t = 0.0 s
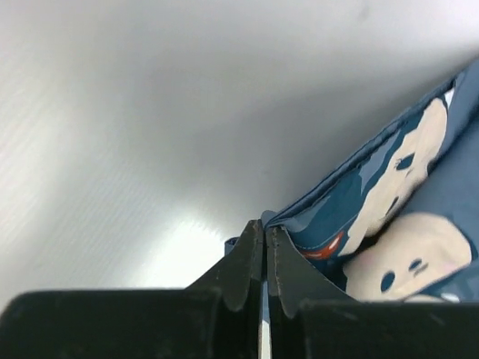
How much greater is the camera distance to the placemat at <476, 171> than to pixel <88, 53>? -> I'd say 8.9 centimeters.
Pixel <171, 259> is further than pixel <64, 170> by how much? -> Just about 3.7 centimeters.
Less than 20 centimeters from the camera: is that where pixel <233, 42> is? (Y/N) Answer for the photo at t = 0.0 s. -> N.
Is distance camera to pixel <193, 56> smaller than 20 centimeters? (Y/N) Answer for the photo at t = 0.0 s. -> N.
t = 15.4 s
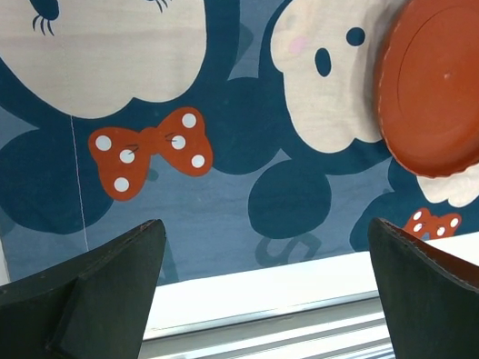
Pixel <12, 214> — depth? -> Pixel <12, 214> sits about 23.2 centimeters away.
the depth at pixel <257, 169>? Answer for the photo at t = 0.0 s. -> Maybe 27.1 centimeters.
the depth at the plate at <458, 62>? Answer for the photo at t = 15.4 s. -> 28.9 centimeters.
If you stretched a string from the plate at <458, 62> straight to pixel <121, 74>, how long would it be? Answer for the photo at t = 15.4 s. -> Around 27.0 centimeters, point to point.
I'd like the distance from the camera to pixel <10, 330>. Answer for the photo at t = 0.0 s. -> 3.4 centimeters.
